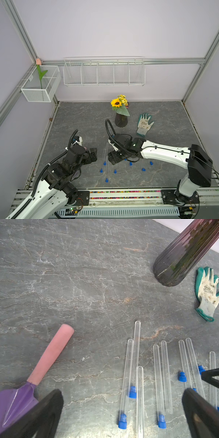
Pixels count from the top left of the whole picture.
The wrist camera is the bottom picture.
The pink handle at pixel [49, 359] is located 159 millimetres from the end effector's fingertips.
